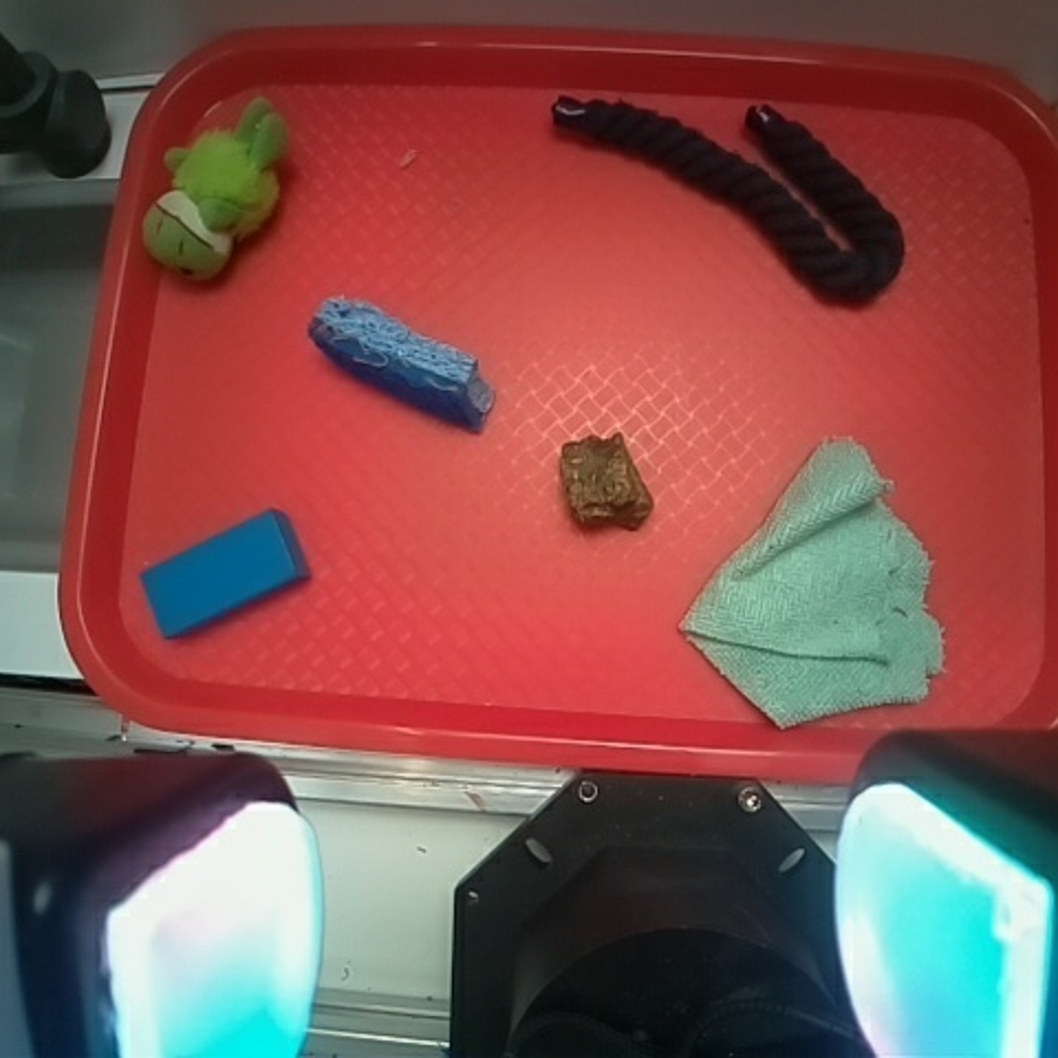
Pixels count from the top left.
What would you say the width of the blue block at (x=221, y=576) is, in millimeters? 35 mm
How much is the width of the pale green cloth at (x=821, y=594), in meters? 0.100 m
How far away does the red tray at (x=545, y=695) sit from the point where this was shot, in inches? 12.6 in
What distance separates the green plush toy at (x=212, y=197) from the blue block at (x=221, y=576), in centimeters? 17.3 cm
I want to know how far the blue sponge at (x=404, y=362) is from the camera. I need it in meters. 0.313 m
